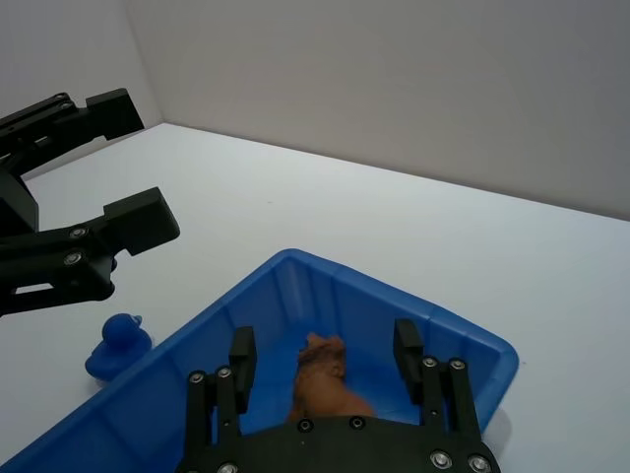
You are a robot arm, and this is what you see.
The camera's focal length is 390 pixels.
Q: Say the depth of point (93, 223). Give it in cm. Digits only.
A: 12.5
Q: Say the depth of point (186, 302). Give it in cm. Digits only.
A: 38.2
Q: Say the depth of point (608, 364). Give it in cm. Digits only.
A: 26.9
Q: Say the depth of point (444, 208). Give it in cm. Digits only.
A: 44.3
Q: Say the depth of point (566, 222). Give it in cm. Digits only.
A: 39.3
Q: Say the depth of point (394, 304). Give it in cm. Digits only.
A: 24.8
